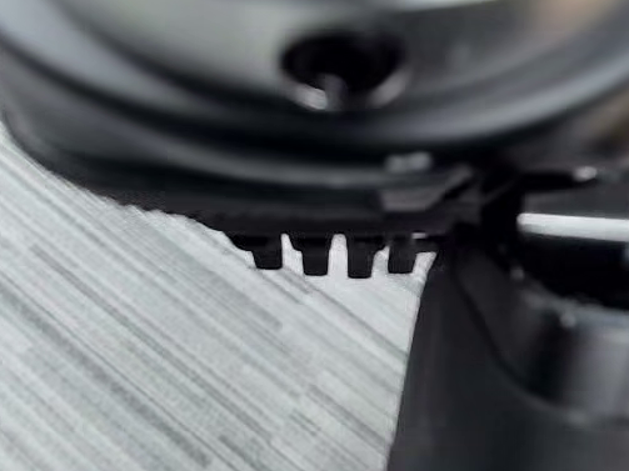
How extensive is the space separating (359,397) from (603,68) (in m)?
0.560

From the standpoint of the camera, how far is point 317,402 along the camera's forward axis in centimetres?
52.8

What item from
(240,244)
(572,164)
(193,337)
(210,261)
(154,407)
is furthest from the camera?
(210,261)

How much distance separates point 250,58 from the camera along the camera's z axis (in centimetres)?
4.6

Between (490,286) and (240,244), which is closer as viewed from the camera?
(490,286)

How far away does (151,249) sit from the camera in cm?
60.8

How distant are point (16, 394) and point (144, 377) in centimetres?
15.1

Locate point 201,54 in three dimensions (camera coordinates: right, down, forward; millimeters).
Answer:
(-13, -21, 46)

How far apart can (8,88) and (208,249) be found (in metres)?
0.589

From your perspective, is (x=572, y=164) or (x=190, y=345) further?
(x=190, y=345)

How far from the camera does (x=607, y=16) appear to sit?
4.8cm

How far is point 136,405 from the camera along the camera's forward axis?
50.1 cm

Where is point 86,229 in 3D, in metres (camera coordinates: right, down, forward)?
(-0.352, -0.006, 0.611)

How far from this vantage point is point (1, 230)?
594mm

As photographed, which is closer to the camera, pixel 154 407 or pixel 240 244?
pixel 240 244

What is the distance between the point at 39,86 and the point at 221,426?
0.544m

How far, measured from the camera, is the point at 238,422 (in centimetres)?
50.6

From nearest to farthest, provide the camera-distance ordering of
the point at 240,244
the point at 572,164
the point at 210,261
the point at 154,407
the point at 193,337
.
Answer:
the point at 572,164, the point at 240,244, the point at 154,407, the point at 193,337, the point at 210,261

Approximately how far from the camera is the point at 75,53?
0.154 ft

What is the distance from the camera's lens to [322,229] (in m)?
0.062

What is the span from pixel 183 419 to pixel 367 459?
0.263 metres

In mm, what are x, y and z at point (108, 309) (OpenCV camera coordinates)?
(-298, 110, 557)

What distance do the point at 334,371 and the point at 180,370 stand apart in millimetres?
222
